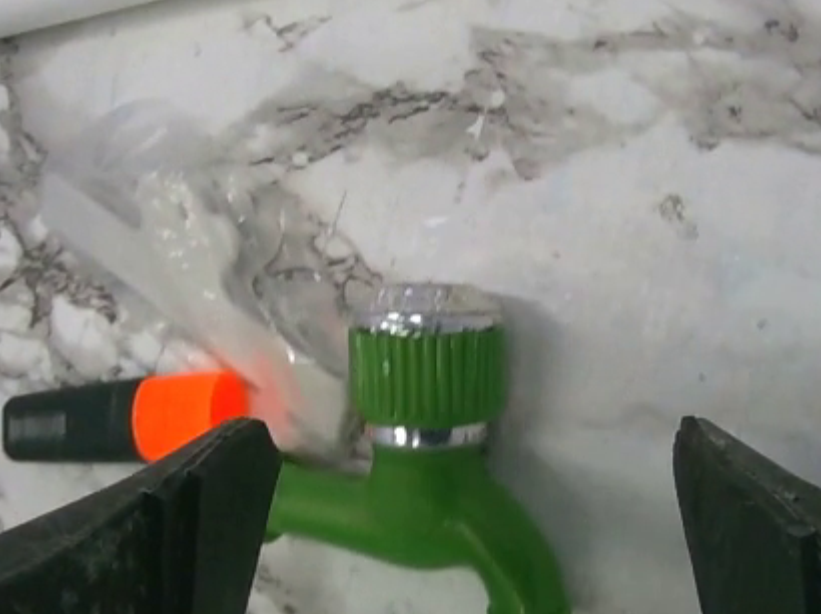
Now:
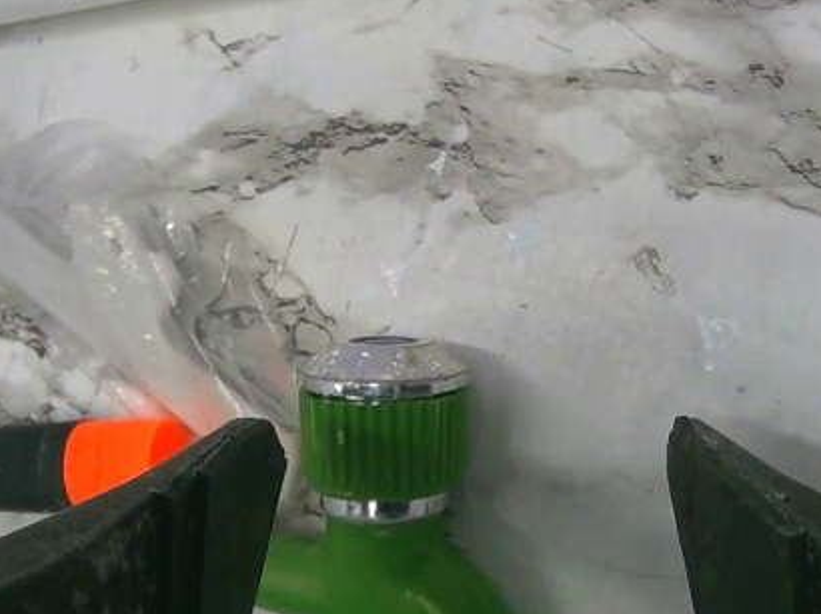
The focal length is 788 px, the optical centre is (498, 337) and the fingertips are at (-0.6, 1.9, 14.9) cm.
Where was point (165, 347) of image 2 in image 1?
[226, 304]
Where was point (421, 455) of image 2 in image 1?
[460, 385]
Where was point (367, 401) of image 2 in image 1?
[410, 333]
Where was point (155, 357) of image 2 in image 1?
[217, 315]
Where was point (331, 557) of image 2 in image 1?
[378, 486]
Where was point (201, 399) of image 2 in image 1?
[259, 352]
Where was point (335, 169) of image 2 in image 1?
[381, 136]
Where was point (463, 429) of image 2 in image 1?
[499, 364]
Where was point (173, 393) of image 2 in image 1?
[233, 348]
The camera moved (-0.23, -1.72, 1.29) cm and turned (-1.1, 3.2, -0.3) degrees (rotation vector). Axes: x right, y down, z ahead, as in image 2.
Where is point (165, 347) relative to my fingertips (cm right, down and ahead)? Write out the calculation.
Same point in image 1: (226, 304)
Lens distortion: small
With the camera's turn undone = (226, 304) rotated by (1.1, -3.2, 0.3) degrees = (176, 286)
Parallax in y = 286 - 347 = -61 px
Pixels from centre = 286 - 337 = -51 px
Depth = (focal length * move down - pixels from centre * move ahead) / parallax = (788 * (-1.72) - (-51) * 1.29) / (-61) = (-1355.36 - (-65.79)) / (-61) = -1289.57 / (-61) = 21.1 cm
Right of the camera = (x - centre x) * depth / focal length = (165 - 498) * 21.1 / 788 = -8.9 cm
Down from the camera = (y - centre y) * depth / focal length = (347 - 337) * 21.1 / 788 = 0.3 cm
From the fingertips = (right, down, depth) - fingertips = (-8.9, 0.3, 21.1) - (-0.6, 1.9, 14.9) = (-8.3, -1.6, 6.2) cm
Would the fingertips close on that exact spot? no
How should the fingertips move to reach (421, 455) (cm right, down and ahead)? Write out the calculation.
Same point in image 1: (460, 385)
Lens distortion: small
With the camera's turn undone = (460, 385) rotated by (1.1, -3.2, 0.3) degrees = (416, 370)
Parallax in y = 370 - 455 = -85 px
Pixels from centre = 370 - 337 = 33 px
Depth = (focal length * move down - pixels from centre * move ahead) / parallax = (788 * (-1.72) - 33 * 1.29) / (-85) = (-1355.36 - 42.57) / (-85) = -1397.93 / (-85) = 16.4 cm
Right of the camera = (x - centre x) * depth / focal length = (421 - 498) * 16.4 / 788 = -1.6 cm
Down from the camera = (y - centre y) * depth / focal length = (455 - 337) * 16.4 / 788 = 2.5 cm
From the fingertips = (right, down, depth) - fingertips = (-1.6, 2.5, 16.4) - (-0.6, 1.9, 14.9) = (-1.0, 0.6, 1.5) cm
Would the fingertips close on that exact spot? maybe
